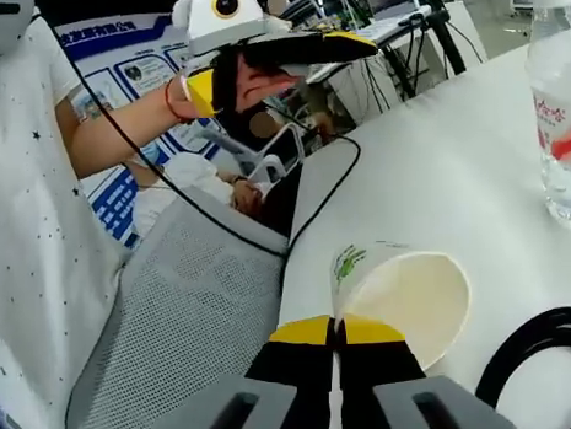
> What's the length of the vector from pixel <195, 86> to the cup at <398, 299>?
approx. 17 cm
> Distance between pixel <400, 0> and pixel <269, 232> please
approx. 48 cm
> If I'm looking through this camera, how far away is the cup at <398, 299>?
approx. 10 cm
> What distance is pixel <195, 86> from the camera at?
approx. 14 cm
